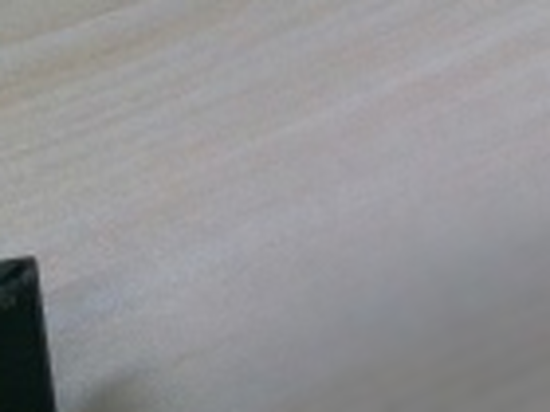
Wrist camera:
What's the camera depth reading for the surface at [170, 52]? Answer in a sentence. From the viewpoint of this photo, the surface at [170, 52] is 13.6 cm away.
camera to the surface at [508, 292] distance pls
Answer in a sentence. The picture puts the surface at [508, 292] at a depth of 10.9 cm.
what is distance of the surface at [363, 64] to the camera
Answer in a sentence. Looking through the camera, the surface at [363, 64] is about 13.0 cm away.
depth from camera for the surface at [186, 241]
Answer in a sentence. The camera is separated from the surface at [186, 241] by 11.9 cm.
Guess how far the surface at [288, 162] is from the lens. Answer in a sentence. Measured from the camera, the surface at [288, 162] is 12.3 cm away.
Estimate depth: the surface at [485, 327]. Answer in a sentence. In camera coordinates, the surface at [485, 327] has a depth of 10.7 cm.
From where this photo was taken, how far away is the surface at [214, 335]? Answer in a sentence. The scene depth at the surface at [214, 335] is 11.2 cm.
